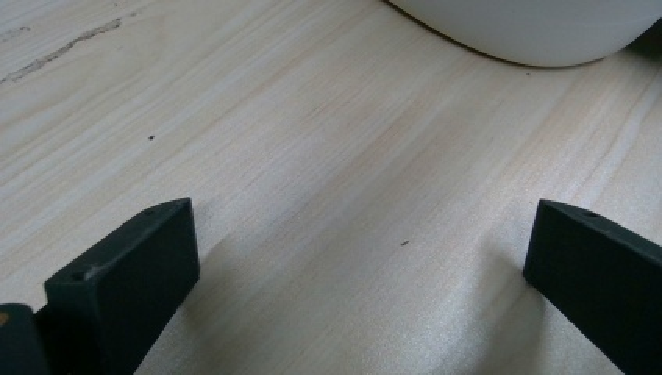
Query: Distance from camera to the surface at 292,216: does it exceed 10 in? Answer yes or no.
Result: no
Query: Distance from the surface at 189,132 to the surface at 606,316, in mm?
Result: approx. 126 mm
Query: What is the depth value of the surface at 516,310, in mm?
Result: approx. 94 mm
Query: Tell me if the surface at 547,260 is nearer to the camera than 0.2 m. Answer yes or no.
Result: yes
